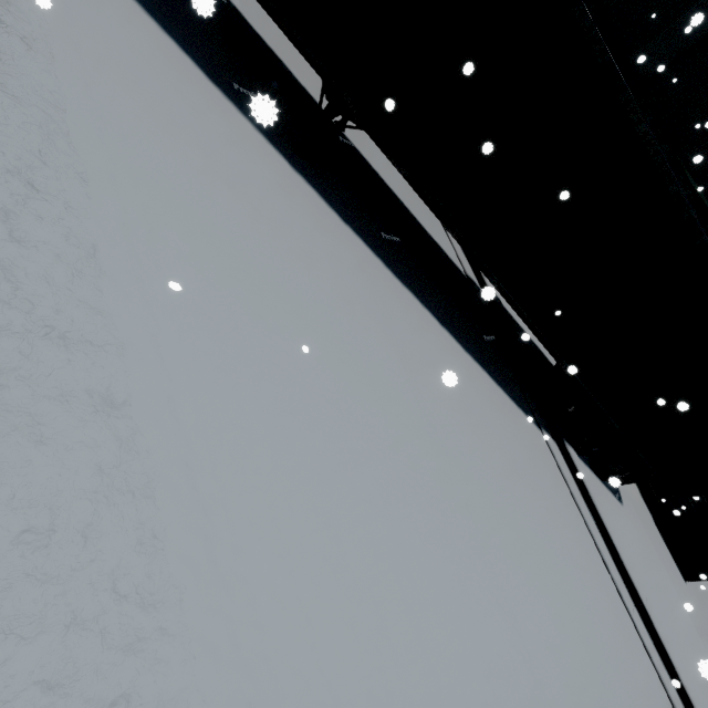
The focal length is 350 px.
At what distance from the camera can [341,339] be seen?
521cm

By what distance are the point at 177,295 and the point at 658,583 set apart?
12.9m

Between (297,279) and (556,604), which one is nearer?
(297,279)

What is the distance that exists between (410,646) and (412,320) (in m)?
4.84

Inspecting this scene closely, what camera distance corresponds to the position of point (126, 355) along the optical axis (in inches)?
126

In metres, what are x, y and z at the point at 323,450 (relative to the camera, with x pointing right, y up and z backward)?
(-0.36, -1.15, -4.20)

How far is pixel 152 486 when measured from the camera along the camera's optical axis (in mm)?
2924

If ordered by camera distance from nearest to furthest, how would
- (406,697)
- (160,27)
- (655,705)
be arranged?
(406,697)
(160,27)
(655,705)

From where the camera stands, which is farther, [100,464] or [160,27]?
[160,27]

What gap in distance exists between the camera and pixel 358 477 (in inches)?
173

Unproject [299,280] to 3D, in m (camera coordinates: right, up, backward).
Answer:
(-0.79, 1.06, -5.12)

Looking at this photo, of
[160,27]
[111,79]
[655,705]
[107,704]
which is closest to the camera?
[107,704]

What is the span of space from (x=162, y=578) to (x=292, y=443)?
165 centimetres

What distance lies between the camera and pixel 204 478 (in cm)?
321

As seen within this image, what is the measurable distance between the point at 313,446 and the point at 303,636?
1.75 meters

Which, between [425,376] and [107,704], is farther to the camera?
[425,376]

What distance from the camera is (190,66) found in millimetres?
5457

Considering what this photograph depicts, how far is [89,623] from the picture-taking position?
2.30 m

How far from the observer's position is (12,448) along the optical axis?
2.39 metres

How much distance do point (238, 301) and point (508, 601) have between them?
5830mm

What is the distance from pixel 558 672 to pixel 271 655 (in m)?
5.11

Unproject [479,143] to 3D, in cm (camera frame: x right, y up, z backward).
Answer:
(184, 309, -520)

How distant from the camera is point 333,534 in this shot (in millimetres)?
3848
